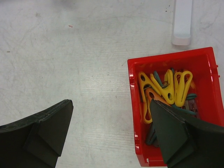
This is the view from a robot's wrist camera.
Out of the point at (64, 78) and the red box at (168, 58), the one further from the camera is the point at (64, 78).
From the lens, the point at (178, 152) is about 87 mm away.
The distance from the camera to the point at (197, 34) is 264 mm.
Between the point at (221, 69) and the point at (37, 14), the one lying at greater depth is the point at (37, 14).
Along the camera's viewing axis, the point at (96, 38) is 315 mm out.
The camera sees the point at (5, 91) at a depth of 364 mm.
